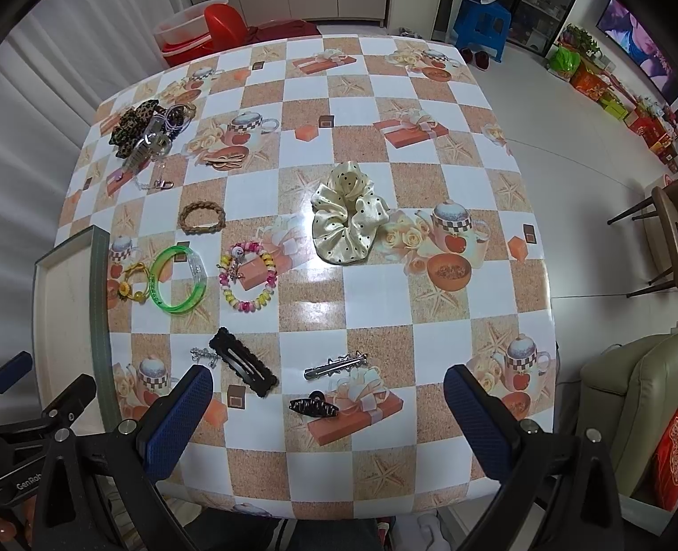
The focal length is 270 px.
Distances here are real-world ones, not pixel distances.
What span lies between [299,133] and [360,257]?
19.1 centimetres

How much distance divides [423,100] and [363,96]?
91mm

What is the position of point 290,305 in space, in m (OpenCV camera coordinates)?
(-0.049, 0.030, 0.273)

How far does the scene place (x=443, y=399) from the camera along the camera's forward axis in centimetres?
24.8

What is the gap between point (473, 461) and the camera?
0.23 metres

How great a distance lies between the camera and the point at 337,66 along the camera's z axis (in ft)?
1.18

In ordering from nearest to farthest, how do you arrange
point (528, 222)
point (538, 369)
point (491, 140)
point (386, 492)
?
point (386, 492) → point (538, 369) → point (528, 222) → point (491, 140)

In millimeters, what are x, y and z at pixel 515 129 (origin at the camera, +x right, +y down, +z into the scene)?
(996, -832, 1139)

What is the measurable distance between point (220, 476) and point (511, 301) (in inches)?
15.19

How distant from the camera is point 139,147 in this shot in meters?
0.29

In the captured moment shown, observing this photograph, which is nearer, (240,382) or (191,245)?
(240,382)

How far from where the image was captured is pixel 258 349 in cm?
26.2

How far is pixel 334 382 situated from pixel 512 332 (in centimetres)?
20.7

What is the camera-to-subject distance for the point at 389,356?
0.26m

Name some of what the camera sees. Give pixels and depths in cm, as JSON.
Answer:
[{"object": "black clip", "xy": [242, 368], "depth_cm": 25.2}, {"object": "table", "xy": [423, 297], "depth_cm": 27.4}]

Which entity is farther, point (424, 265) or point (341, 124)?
point (341, 124)

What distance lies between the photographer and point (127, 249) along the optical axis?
0.951ft

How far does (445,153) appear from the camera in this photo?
0.32 m
